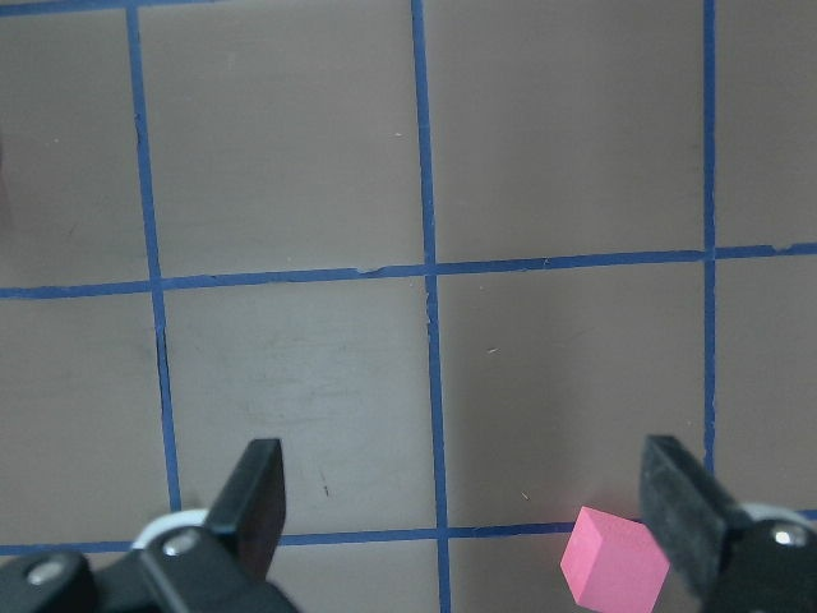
### I need to line up with the pink cube. How far sideways? In cm, please.
Right: 13.4 centimeters.

### Does the TCP fall short of the pink cube after 20 centimeters along its heading?
Yes.

### For the tool to point directly at the pink cube, does it move up or down in the camera picture?
Down.

